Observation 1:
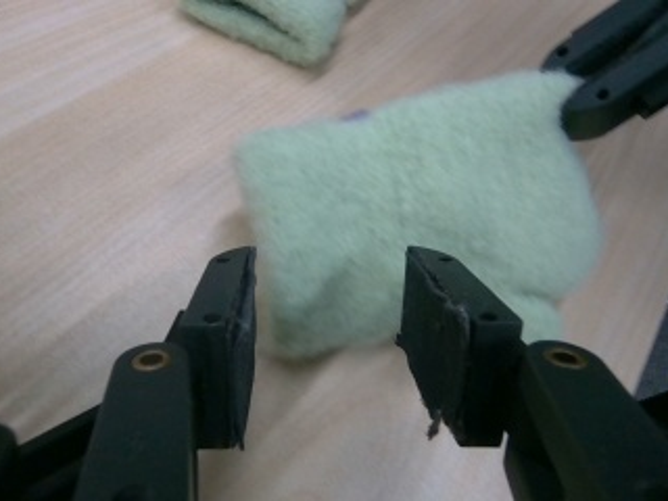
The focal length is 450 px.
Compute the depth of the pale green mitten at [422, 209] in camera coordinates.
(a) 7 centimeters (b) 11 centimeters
b
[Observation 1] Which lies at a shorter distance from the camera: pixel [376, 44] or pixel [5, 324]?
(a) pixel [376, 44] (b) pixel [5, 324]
b
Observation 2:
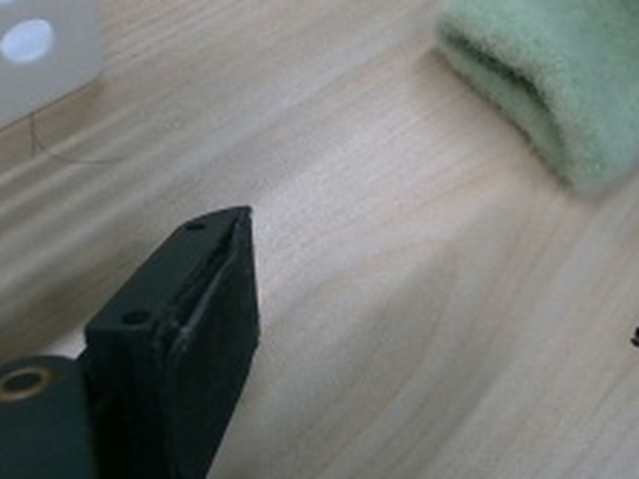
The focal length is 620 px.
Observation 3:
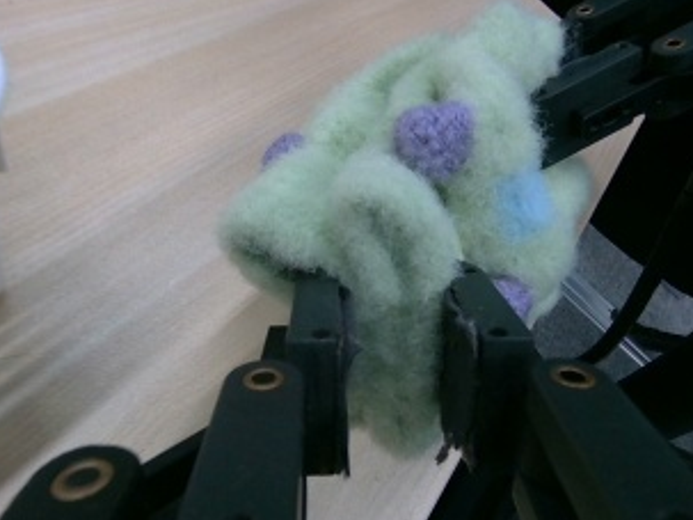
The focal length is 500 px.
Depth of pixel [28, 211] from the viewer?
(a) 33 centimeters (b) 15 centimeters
b
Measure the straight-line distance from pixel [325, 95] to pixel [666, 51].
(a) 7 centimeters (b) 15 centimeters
b
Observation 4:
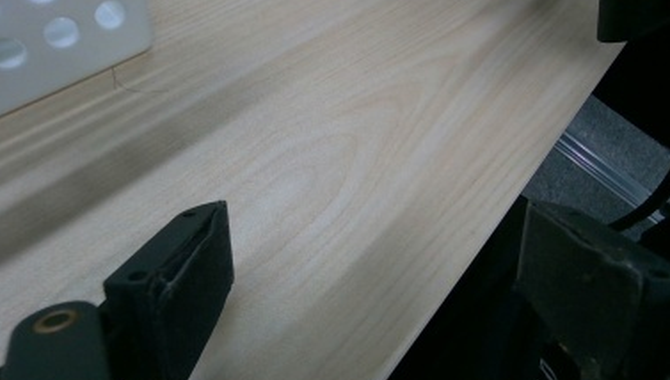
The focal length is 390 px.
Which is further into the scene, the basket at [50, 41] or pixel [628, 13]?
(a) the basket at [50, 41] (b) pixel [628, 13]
b
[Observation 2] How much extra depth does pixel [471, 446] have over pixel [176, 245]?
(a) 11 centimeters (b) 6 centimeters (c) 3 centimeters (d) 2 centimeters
c
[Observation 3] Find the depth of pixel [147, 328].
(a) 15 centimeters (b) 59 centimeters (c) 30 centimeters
a
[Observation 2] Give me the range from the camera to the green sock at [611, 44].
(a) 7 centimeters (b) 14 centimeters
b
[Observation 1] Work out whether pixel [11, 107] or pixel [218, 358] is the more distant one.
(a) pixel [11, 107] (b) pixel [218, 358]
a
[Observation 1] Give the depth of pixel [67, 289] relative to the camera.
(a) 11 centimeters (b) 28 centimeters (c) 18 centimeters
a
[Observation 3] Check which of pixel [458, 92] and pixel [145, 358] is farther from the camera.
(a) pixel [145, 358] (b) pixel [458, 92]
a
